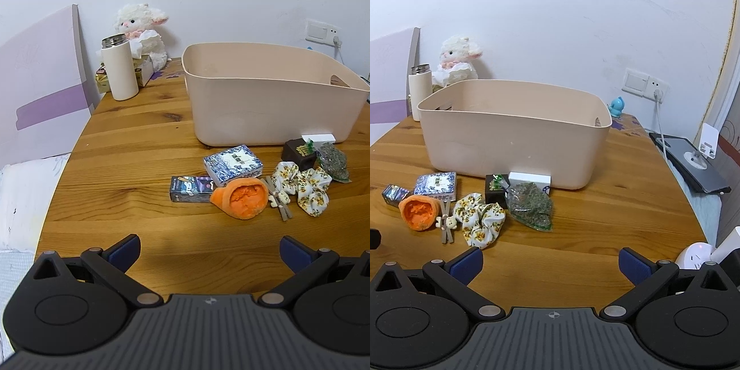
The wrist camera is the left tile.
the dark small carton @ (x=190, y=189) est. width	3.1 centimeters.
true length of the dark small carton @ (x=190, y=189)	4.9 centimeters.
